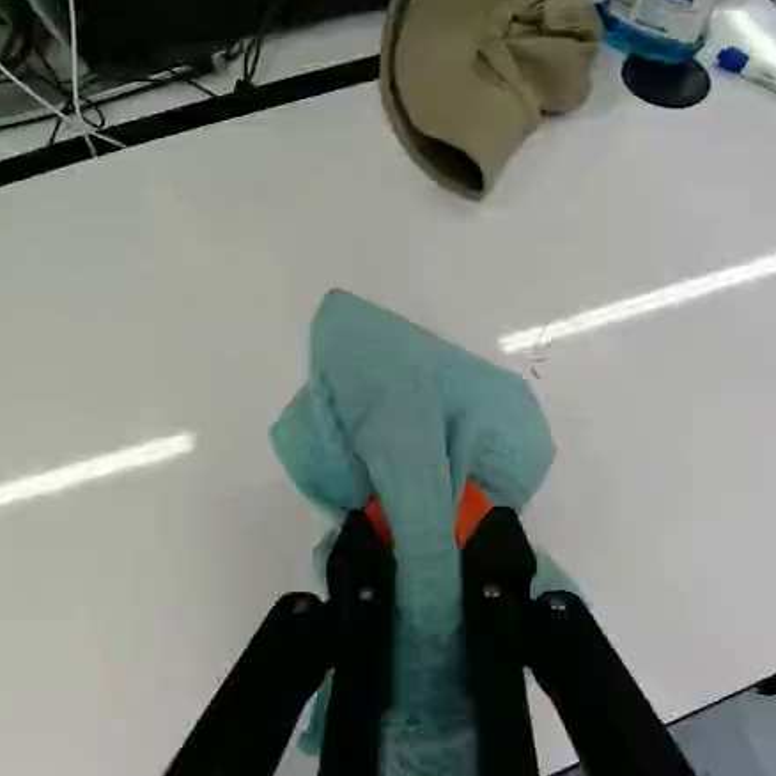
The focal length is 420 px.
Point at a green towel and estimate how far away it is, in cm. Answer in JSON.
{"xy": [399, 417], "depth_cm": 12.5}
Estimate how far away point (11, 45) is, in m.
0.354
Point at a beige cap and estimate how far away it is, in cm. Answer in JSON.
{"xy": [482, 57], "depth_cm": 38.7}
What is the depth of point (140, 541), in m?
0.296
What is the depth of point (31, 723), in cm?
26.2
